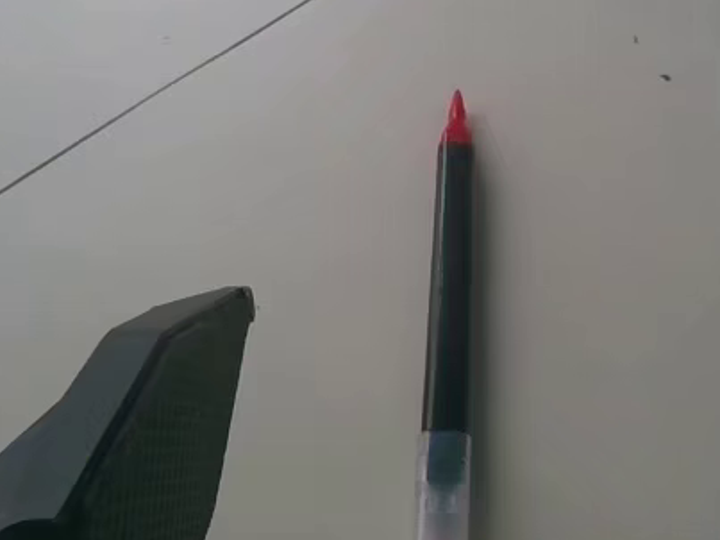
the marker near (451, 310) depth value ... 6.7 in
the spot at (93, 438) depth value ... 2.5 in
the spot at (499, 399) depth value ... 6.5 in
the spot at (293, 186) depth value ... 8.3 in
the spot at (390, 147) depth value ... 8.5 in
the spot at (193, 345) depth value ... 3.3 in
